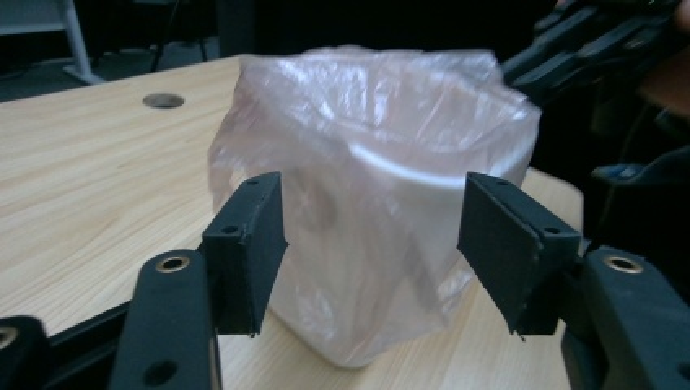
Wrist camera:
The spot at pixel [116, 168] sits 335 mm from the camera.
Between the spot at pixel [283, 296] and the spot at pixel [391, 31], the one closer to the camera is the spot at pixel [283, 296].
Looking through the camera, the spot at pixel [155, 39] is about 2196 mm away.
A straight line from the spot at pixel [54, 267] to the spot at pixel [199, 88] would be 333 mm long.
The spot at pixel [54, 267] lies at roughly 241 mm from the camera.
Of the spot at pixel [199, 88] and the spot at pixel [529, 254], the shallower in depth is the spot at pixel [529, 254].
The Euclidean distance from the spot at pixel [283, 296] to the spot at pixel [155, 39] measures 2513 mm.
